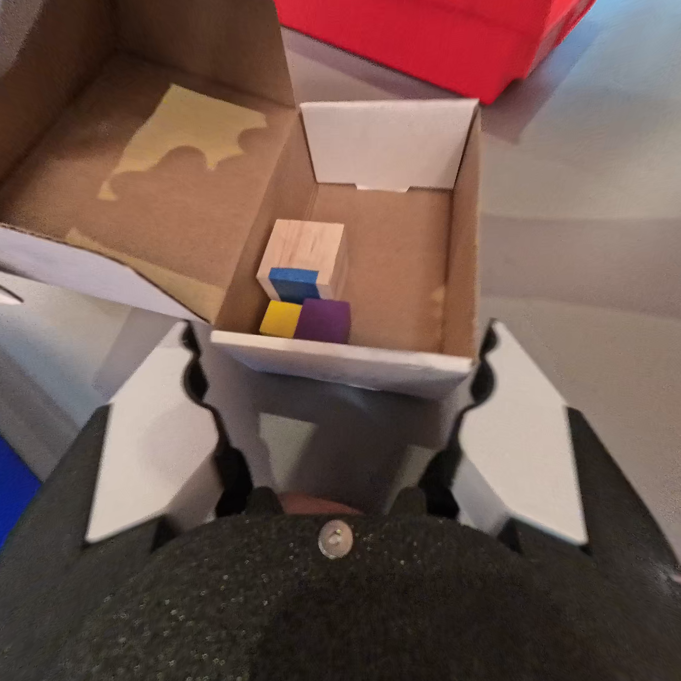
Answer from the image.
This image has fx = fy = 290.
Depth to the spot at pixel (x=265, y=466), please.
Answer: around 6 inches
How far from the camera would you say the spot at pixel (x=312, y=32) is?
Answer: around 11 inches
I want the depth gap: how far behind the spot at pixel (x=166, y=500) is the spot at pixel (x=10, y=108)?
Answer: around 2 inches
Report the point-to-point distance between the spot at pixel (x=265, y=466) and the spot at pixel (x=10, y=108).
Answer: around 7 inches
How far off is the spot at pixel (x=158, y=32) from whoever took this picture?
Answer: around 5 inches
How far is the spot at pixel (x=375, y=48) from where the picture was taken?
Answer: around 10 inches
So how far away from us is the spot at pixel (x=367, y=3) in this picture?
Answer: around 10 inches
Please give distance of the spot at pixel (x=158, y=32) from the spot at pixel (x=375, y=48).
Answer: around 8 inches
